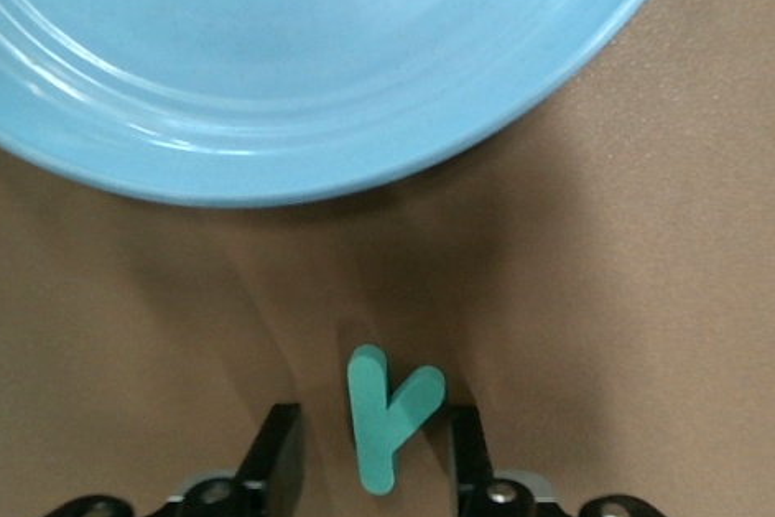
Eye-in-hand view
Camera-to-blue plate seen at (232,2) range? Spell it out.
Six inches
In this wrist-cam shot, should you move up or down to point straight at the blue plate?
Up
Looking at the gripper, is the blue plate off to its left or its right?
Left
